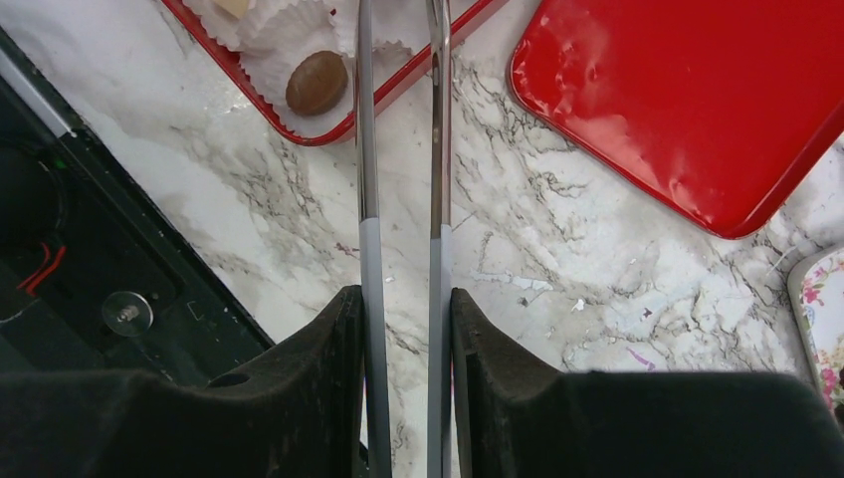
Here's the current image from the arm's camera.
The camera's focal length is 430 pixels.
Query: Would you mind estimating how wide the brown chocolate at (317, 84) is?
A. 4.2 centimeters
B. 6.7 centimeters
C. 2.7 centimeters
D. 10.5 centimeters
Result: C
